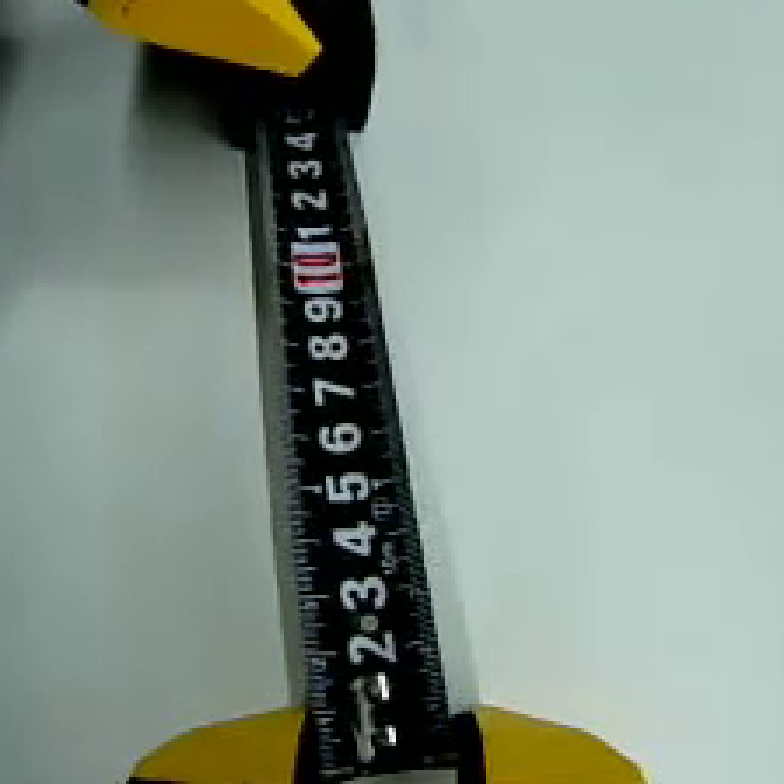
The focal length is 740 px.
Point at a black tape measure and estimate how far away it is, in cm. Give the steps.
Pixel: (348, 523)
Endpoints: (275, 454), (399, 433)
Size in pixels = sqrt((399 - 275)**2 + (454 - 433)**2) = 126 px
Real size ~ 2.2 cm
Distance from the camera = focal length * real size / size in pixels = 740 * 2.2 / 126 = 12.9 cm
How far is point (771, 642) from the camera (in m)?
0.128
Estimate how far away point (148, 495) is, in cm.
15.0
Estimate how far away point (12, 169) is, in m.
0.198
